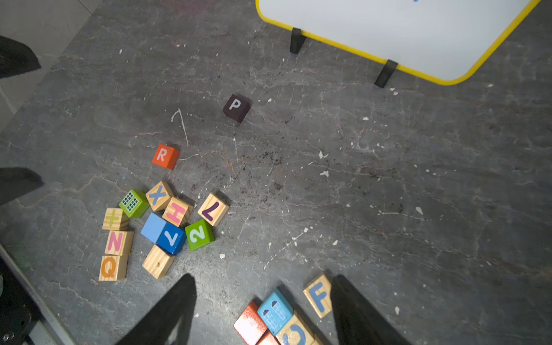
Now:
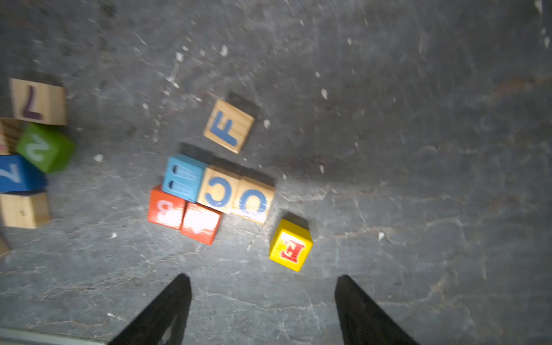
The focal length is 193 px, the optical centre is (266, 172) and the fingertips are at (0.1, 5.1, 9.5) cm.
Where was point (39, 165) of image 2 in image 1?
[191, 244]
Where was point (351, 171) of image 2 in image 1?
out of view
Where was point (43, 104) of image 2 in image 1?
[217, 214]
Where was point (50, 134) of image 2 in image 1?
[208, 230]
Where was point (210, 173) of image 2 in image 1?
[294, 320]
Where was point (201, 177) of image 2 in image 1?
[287, 320]
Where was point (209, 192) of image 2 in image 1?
[287, 334]
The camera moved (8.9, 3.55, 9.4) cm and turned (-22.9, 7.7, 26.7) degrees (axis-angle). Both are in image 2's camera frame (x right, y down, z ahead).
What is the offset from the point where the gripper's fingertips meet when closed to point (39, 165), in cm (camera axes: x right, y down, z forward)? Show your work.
Same point in image 1: (191, 244)
Lens distortion: small
Without the rotation = (191, 244) rotated by (22.9, -7.7, -26.7) degrees = (191, 198)
Shift in x = 191 − 39 = 152 px
Pixels from centre = 191 − 266 = -75 px
Depth = (focal length × move right − pixels from centre × move ahead) ÷ shift = (193 × 8.9 − (-75) × 9.4) ÷ 152 = (1717.7 − (-705)) ÷ 152 = 2422.7 ÷ 152 = 15.9 cm
Right of the camera = (x − centre x) × depth ÷ focal length = (39 − 266) × 15.9 ÷ 193 = -18.7 cm
Down from the camera = (y − centre y) × depth ÷ focal length = (165 − 172) × 15.9 ÷ 193 = -0.6 cm
From the fingertips = (right, down, depth) − fingertips = (-18.7, -0.6, 15.9) − (0.1, 5.1, 9.5) = (-18.8, -5.7, 6.4) cm
If I closed now, would that point be between the fingertips? no
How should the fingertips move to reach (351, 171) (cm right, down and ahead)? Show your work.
Same point in image 1: out of view, so can't triangulate
Depth ≈ 16.5 cm
Right of the camera = (x − centre x) × depth ÷ focal length = (351 − 266) × 16.5 ÷ 193 = 7.3 cm
Down from the camera = (y − centre y) × depth ÷ focal length = (171 − 172) × 16.5 ÷ 193 = -0.1 cm
From the fingertips = (right, down, depth) − fingertips = (7.3, -0.1, 16.5) − (0.1, 5.1, 9.5) = (7.2, -5.2, 7.0) cm
If I closed now, would that point be between the fingertips? no
